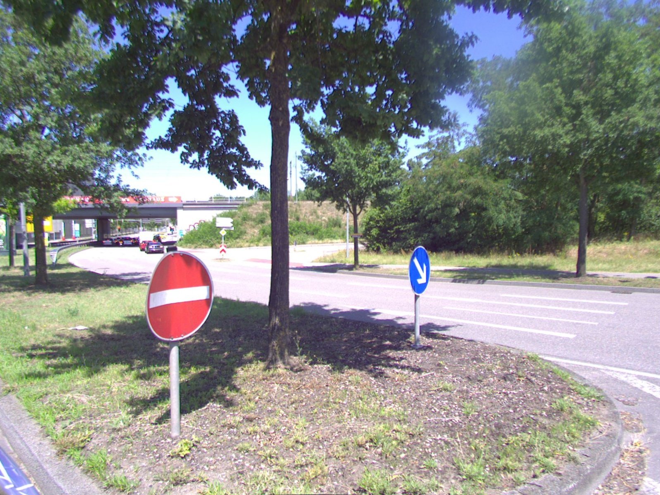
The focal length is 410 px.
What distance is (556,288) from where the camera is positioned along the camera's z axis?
13232mm

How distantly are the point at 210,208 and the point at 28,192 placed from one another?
56.8m

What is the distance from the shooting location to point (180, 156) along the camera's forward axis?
21.4 feet

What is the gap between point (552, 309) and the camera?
9060 mm

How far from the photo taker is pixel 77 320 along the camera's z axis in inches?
292

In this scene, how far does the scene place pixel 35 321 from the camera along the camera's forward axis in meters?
6.82

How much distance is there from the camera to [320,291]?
13034mm

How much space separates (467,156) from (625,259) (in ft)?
34.6

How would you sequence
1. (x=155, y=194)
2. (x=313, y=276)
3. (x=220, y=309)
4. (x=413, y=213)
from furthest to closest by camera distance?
(x=413, y=213) > (x=313, y=276) > (x=155, y=194) > (x=220, y=309)

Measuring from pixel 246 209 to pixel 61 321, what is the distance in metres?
58.6

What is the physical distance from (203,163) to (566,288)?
38.7 feet

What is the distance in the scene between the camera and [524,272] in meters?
16.8

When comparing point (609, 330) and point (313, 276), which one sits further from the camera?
point (313, 276)

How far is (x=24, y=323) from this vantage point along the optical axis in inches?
264

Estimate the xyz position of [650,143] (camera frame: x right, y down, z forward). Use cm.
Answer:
(995, -314, 1310)

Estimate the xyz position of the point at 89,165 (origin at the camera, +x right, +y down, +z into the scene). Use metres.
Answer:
(-6.28, -2.09, 10.53)

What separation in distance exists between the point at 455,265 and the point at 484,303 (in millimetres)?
12016

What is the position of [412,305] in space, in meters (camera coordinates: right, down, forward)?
(1.93, 1.32, 9.75)

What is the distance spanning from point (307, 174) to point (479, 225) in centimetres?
1375

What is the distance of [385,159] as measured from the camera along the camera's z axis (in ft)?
65.1

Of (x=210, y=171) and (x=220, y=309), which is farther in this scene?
(x=220, y=309)

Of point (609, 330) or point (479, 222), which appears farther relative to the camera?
point (479, 222)

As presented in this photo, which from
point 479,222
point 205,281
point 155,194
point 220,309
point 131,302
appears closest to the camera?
point 220,309
